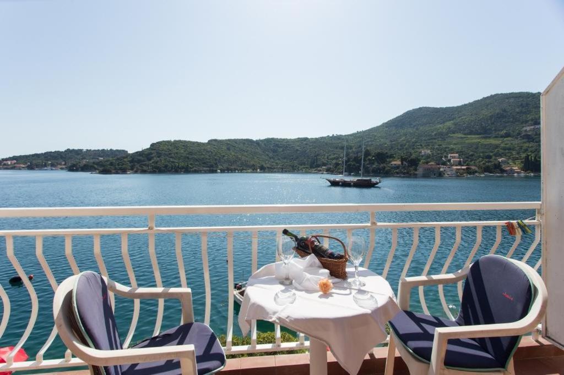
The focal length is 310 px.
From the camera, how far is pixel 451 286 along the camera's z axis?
42.5 ft

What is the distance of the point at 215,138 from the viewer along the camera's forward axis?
7394cm

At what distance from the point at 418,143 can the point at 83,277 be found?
56.9 metres

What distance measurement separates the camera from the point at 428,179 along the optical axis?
53844 millimetres

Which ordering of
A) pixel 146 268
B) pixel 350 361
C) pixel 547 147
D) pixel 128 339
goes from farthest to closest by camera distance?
1. pixel 146 268
2. pixel 547 147
3. pixel 128 339
4. pixel 350 361

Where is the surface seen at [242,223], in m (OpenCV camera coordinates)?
(-3.73, 3.42, 29.58)

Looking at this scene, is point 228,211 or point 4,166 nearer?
point 228,211

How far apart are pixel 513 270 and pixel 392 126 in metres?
62.6

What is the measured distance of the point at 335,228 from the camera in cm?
222

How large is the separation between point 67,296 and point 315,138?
73698mm

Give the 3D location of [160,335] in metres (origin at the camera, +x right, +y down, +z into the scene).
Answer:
(-0.67, 0.81, 1.71)

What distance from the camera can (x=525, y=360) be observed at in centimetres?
226

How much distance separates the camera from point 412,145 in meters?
52.3

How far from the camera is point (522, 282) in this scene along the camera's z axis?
4.76 ft

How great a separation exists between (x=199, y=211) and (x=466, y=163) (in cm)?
5359

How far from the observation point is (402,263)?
48.0ft

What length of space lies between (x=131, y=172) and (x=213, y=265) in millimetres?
56379

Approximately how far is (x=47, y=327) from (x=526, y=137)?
47923mm

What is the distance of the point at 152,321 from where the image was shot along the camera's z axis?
10.2m

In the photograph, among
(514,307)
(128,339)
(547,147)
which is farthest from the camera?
(547,147)

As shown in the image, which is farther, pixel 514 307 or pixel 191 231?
pixel 191 231

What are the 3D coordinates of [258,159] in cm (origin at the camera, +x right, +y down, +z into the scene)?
(-542, -657, 7231)

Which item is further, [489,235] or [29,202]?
[29,202]
